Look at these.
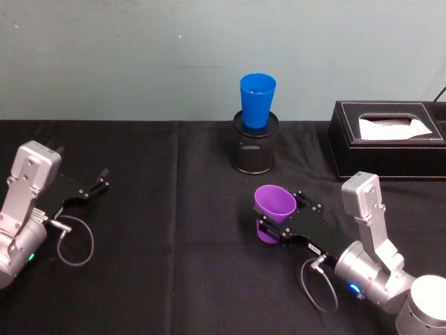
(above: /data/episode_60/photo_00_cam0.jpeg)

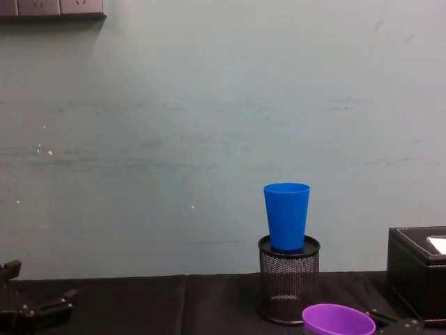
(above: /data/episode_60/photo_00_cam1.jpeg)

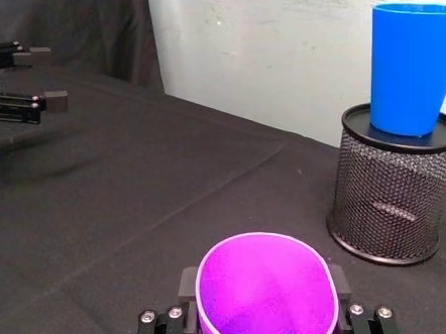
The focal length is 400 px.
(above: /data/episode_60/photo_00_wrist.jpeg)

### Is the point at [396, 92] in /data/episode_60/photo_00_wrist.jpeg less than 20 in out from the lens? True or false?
true

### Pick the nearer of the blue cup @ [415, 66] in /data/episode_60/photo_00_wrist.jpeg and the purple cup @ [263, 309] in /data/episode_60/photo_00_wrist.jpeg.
the purple cup

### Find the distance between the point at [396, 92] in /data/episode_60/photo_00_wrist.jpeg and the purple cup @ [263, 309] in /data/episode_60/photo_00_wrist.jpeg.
around 6.7 in

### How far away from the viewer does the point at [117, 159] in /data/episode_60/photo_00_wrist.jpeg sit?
around 17.7 in

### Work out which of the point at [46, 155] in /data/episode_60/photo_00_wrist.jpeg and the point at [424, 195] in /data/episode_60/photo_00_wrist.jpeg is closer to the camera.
the point at [424, 195] in /data/episode_60/photo_00_wrist.jpeg

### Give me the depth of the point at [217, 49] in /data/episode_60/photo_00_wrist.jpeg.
around 37.1 in

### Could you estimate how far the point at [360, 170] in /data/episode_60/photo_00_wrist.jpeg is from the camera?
around 10.9 in

